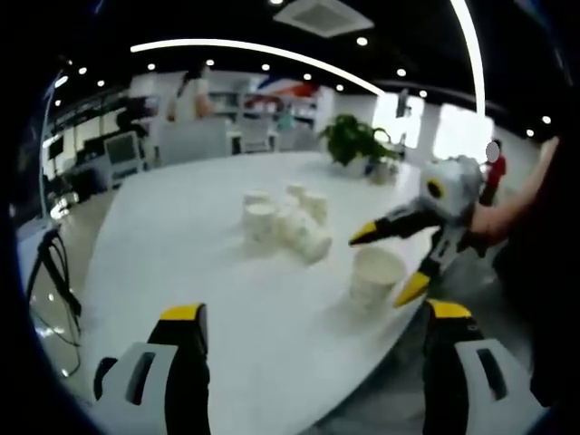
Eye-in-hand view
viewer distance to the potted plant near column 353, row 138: 779mm.
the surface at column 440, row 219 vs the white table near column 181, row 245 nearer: The surface at column 440, row 219.
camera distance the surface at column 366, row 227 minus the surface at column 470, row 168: 121mm.
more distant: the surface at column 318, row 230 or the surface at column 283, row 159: The surface at column 283, row 159.
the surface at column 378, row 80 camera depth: 3913mm.
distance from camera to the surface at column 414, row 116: 4196mm.
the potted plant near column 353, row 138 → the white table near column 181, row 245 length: 764mm.
